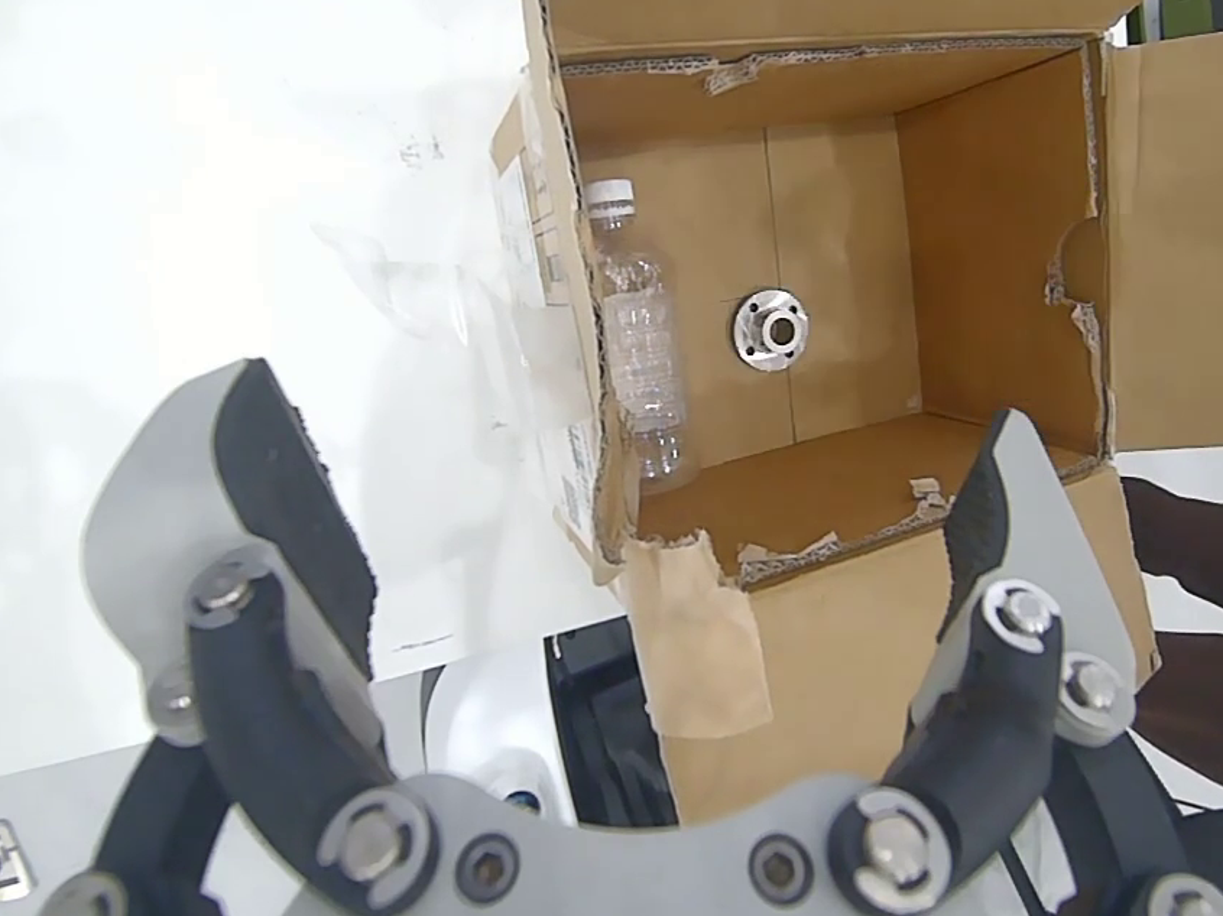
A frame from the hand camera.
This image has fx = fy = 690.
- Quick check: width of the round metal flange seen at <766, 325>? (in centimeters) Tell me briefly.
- Maybe 5.4 centimetres.
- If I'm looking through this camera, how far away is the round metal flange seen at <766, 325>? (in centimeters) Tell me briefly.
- About 46.9 centimetres.
